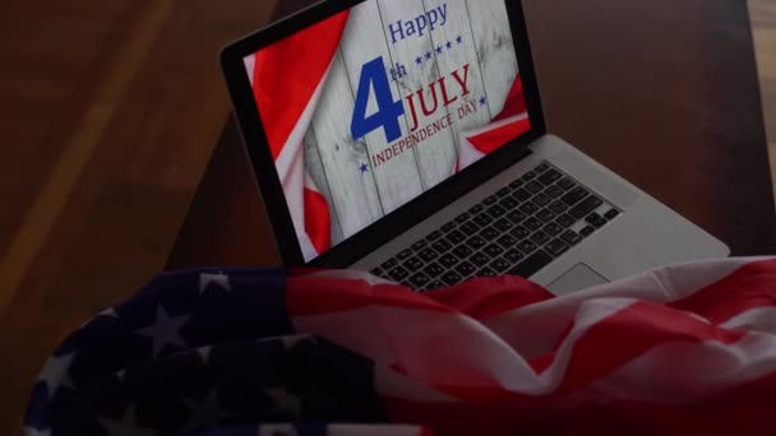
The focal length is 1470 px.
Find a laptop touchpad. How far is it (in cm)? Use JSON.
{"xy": [576, 279], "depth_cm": 144.7}
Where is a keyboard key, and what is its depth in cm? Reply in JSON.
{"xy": [531, 264], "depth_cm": 145.8}
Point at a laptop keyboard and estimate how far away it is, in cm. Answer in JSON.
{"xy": [504, 233], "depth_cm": 148.1}
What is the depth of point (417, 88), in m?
1.463
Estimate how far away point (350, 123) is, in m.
1.425
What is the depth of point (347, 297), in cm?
126.0
